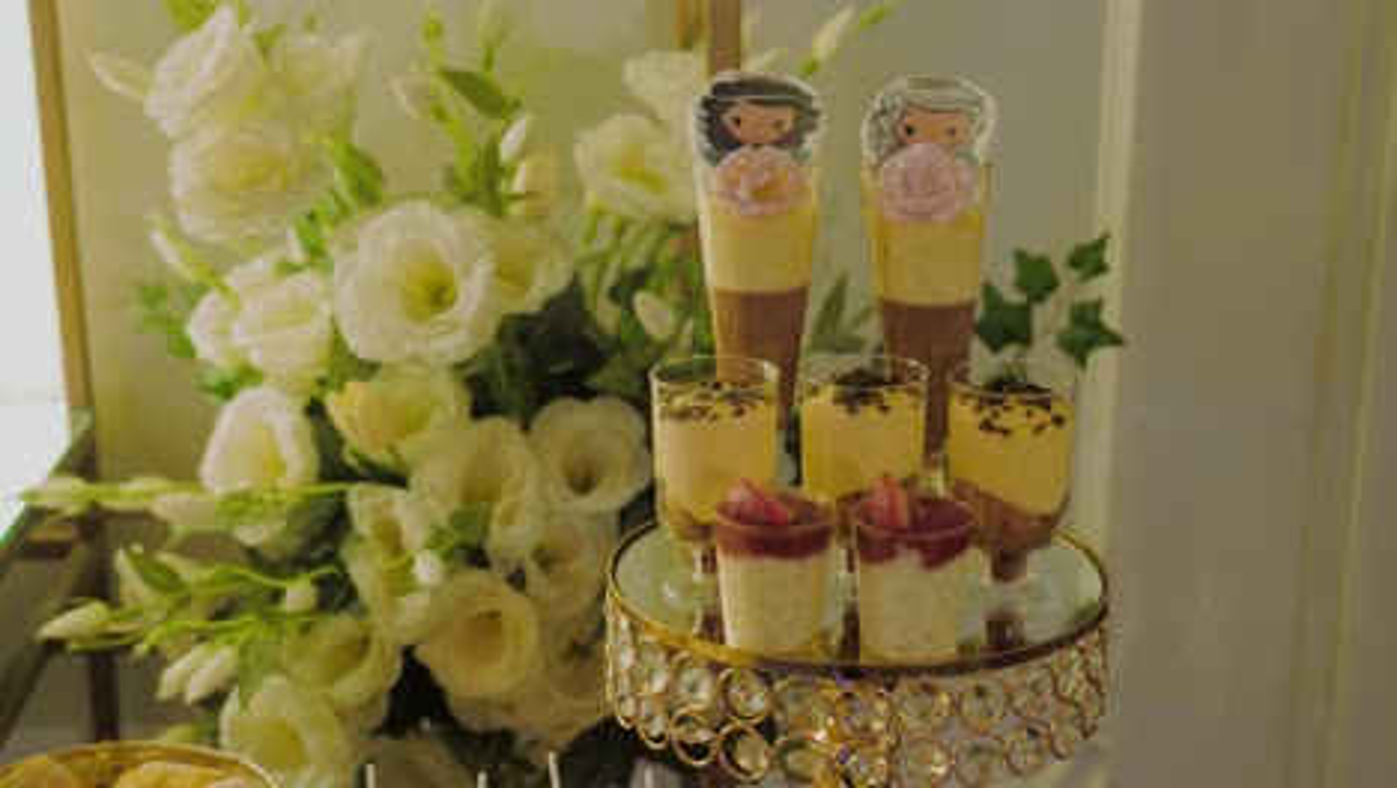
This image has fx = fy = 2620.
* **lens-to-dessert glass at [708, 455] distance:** 40.4 inches
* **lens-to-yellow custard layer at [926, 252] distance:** 40.8 inches
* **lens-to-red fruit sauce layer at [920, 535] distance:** 38.5 inches
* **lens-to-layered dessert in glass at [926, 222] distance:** 40.6 inches
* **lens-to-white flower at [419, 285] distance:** 44.4 inches
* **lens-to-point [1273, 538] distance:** 51.8 inches
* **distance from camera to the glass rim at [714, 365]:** 41.9 inches
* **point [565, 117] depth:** 50.1 inches
